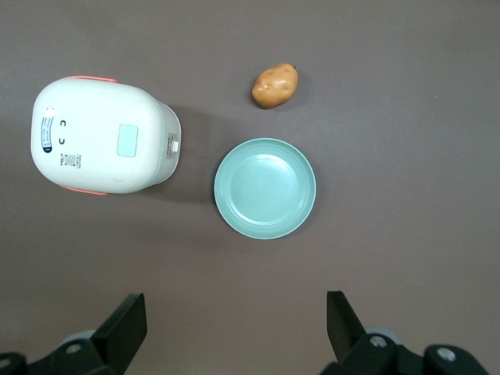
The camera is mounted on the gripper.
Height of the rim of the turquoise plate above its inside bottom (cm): 1.5
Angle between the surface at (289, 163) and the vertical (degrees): 74
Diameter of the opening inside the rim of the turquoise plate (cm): 18.5
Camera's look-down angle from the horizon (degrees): 84
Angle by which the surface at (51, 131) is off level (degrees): 1
